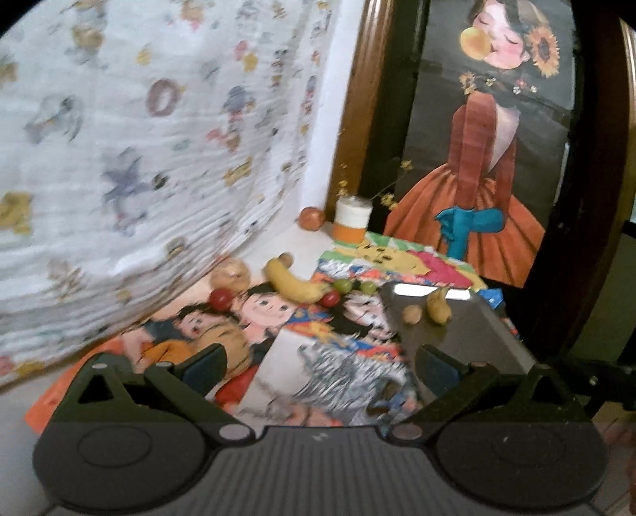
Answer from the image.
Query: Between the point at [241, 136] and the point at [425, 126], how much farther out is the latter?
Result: roughly 19.3 inches
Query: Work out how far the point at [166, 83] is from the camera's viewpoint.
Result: roughly 7.2 inches
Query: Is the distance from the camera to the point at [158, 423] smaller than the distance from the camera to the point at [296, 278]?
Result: yes
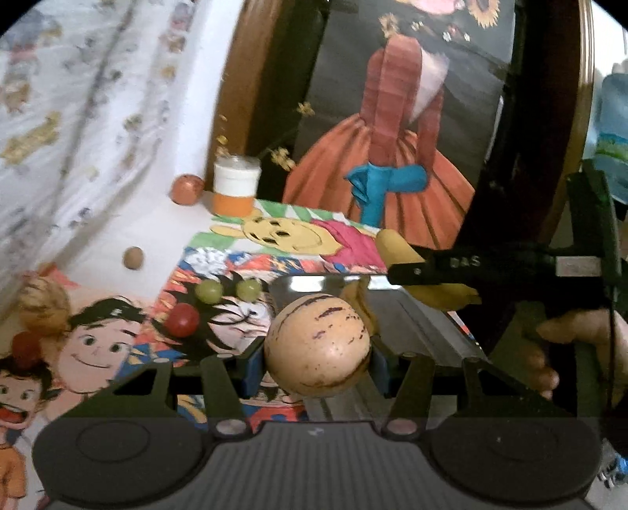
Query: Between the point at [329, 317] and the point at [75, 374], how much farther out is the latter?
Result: roughly 1.3 inches
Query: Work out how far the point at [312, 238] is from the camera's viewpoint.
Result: roughly 19.6 inches
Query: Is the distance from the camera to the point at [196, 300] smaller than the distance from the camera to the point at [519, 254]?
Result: no
